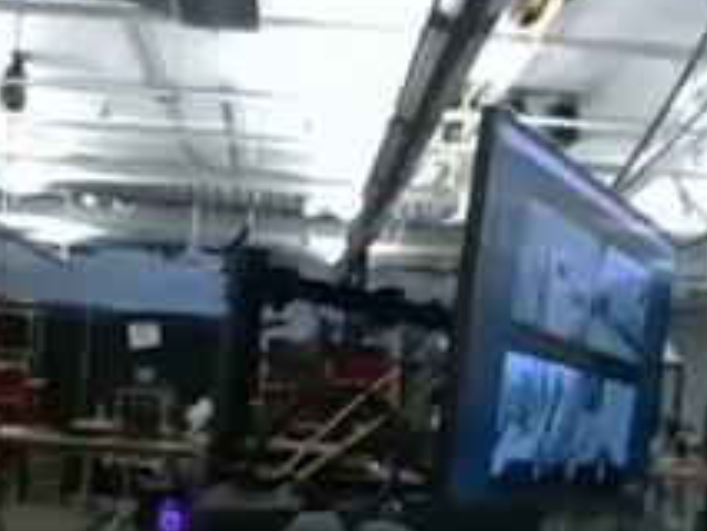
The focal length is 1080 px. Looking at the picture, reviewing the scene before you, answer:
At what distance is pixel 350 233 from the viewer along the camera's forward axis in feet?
18.23

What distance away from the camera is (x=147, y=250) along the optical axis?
215.56 inches

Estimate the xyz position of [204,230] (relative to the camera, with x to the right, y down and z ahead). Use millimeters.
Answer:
(-785, -172, 5567)

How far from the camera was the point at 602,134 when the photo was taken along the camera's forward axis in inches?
191.44

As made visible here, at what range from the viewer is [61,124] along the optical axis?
17.065 feet

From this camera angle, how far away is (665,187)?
4.93 m

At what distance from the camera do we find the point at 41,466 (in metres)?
5.18

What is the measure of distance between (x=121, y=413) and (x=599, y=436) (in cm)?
418.6

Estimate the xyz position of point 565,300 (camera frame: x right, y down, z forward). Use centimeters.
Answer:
(22.5, 4.0, 118.7)

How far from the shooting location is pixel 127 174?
550.5cm

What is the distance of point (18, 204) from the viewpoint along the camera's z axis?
17.731ft

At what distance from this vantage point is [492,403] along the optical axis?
3.491ft

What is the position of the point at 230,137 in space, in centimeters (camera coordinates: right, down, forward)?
(-60.5, -60.5, 523.1)

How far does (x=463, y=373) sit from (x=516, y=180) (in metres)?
0.20

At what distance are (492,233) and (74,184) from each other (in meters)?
4.69
